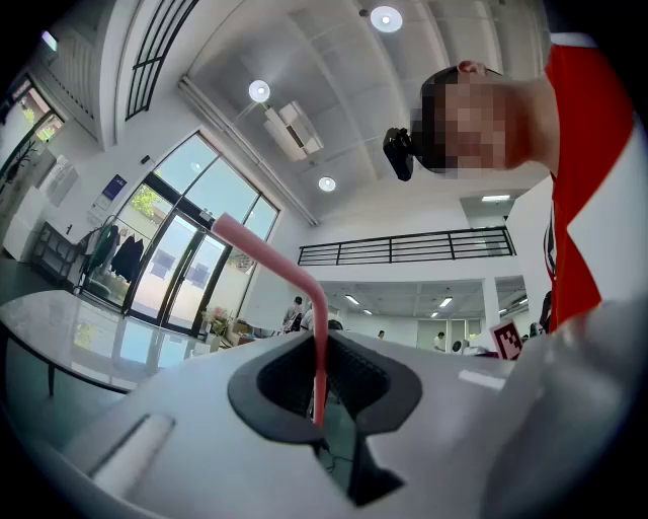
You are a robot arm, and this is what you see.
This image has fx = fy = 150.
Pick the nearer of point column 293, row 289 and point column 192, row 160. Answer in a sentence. Comparing point column 293, row 289 with point column 192, row 160, the nearer to the camera is point column 192, row 160.
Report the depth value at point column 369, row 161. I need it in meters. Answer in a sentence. The camera depth at point column 369, row 161 is 4.42m.
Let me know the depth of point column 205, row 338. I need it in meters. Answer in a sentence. From the viewpoint of this photo, point column 205, row 338 is 2.78m away.
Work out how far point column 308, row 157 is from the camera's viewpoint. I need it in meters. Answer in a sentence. Point column 308, row 157 has a depth from the camera of 4.76m.
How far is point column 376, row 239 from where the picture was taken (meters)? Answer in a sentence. The range from the camera to point column 376, row 239 is 4.21m.
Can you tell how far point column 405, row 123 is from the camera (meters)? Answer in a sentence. The photo places point column 405, row 123 at a depth of 3.13m.
